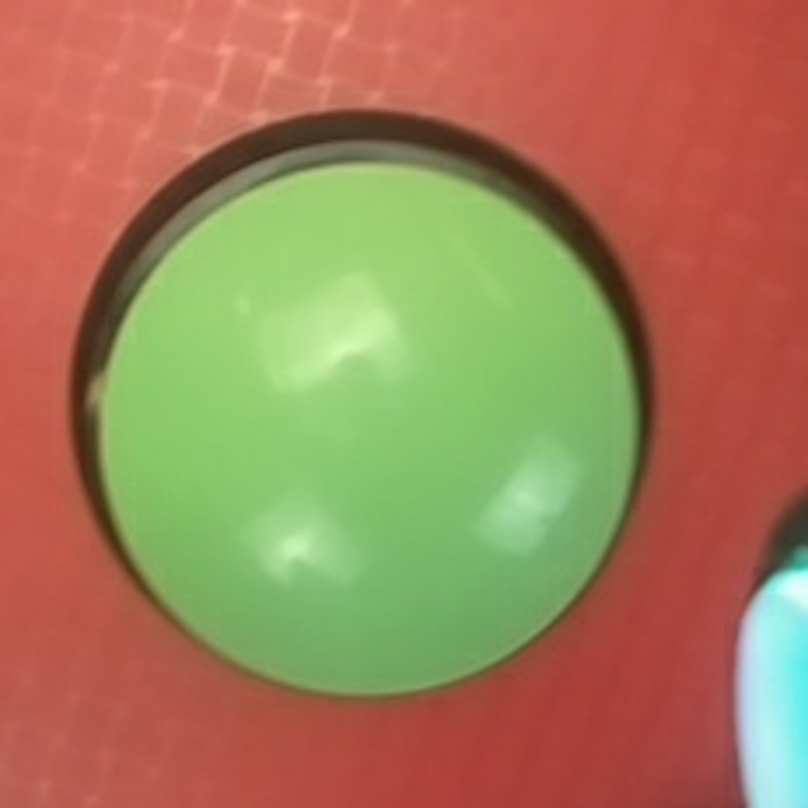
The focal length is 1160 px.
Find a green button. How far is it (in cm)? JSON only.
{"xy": [365, 424], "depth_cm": 14.7}
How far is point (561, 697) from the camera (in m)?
0.183
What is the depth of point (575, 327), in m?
0.147
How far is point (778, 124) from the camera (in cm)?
18.2
